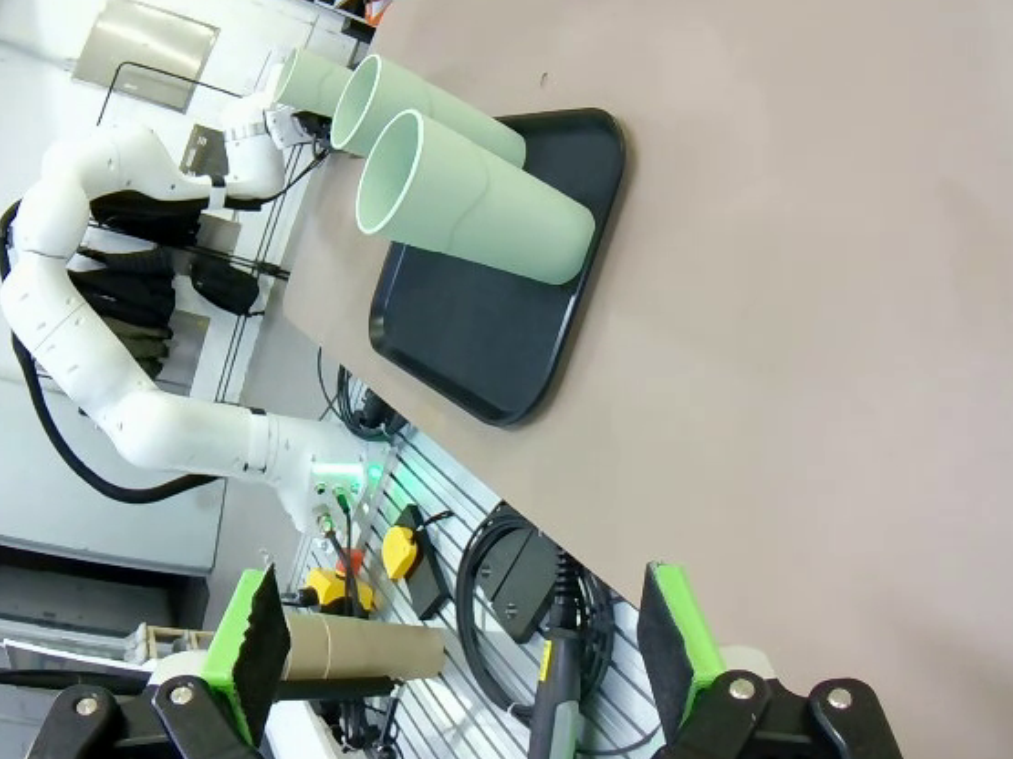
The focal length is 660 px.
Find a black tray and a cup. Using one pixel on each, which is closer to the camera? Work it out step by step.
Black tray: at (475, 331), depth ≈ 58.2 cm
Cup: at (435, 194), depth ≈ 39.0 cm
Comparison: 39.0 < 58.2
Closer: cup
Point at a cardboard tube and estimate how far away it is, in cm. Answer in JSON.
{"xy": [334, 646], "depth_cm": 69.0}
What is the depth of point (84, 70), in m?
3.38
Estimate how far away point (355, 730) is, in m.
0.84
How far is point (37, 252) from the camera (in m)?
0.77
